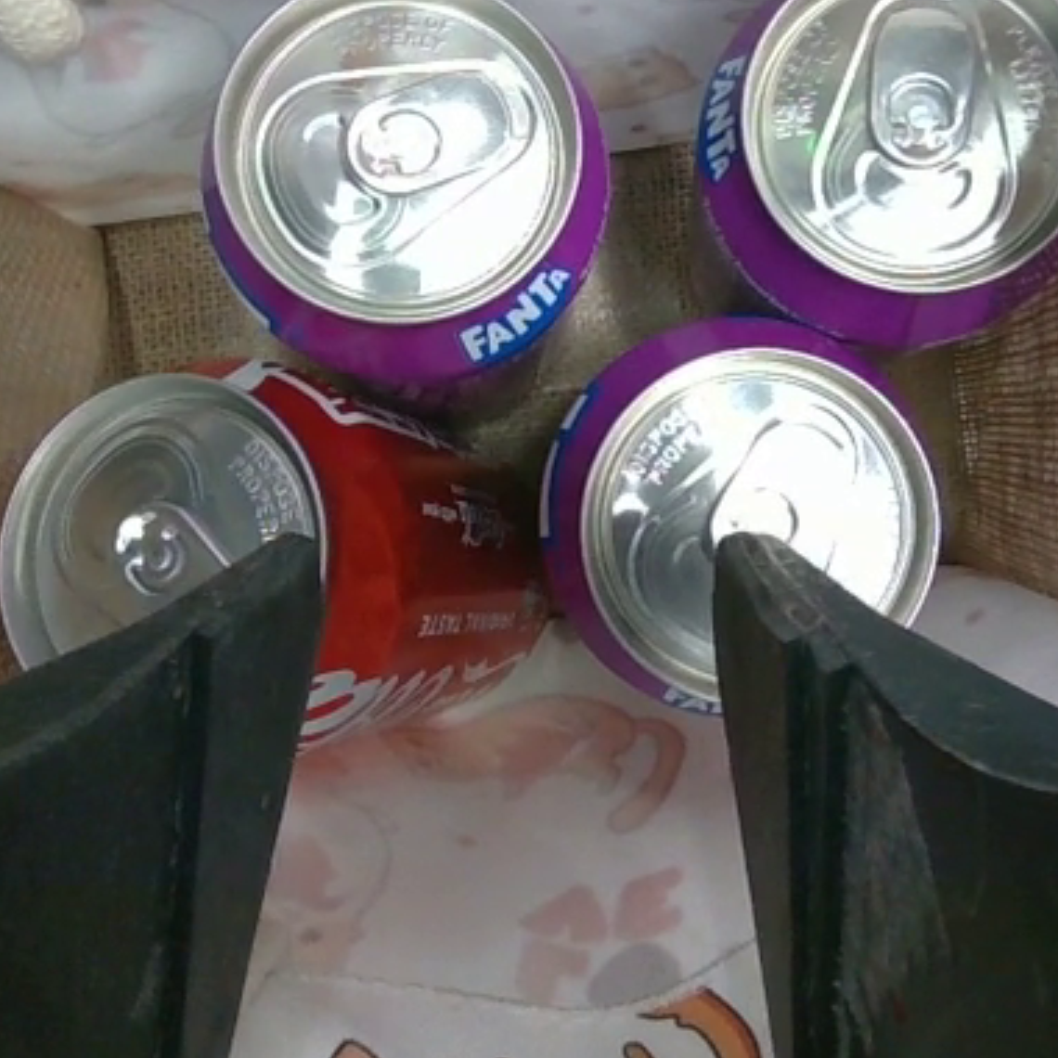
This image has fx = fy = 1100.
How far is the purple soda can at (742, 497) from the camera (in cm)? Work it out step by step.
Real size ≈ 5.8 cm
Edges: (553, 587), (906, 421)
Apparent size = sqrt((906 - 553)^2 + (587 - 421)^2) = 390 px
Depth = focal length * real size / apparent size = 1100 * 5.8 / 390 = 16.4 cm
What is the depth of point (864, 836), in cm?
8.5
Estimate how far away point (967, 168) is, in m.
0.16
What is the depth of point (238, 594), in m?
0.11
